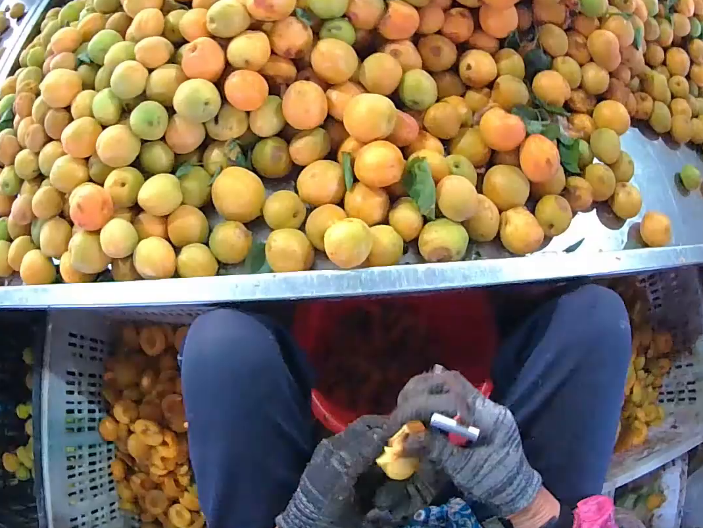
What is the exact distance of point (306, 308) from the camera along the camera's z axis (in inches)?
23.88

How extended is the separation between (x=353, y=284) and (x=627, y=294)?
2.219 ft

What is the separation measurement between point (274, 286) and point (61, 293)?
0.869 ft

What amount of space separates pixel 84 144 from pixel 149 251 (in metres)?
0.16

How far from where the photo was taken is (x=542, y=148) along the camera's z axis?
1.310 ft

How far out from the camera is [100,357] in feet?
2.26

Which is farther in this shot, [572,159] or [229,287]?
[572,159]

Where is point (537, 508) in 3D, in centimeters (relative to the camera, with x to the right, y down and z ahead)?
(16.1, 20.7, 27.2)

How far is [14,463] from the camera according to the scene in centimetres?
63.9

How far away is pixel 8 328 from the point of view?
0.72m

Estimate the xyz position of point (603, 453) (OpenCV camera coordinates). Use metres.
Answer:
(0.263, 0.194, 0.326)

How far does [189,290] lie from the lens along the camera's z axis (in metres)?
0.39

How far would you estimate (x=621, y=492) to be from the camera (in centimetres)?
62.5

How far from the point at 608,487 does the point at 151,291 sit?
0.70 meters

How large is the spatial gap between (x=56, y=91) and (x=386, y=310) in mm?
659

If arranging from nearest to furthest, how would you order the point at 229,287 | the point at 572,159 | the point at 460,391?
the point at 460,391 < the point at 229,287 < the point at 572,159

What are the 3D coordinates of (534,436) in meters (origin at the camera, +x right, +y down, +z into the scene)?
(0.189, 0.176, 0.359)

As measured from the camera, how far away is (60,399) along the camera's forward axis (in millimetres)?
544

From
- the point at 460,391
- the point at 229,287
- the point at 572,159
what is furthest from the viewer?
the point at 572,159

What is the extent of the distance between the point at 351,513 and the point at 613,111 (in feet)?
1.83

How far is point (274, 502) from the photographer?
0.32 metres
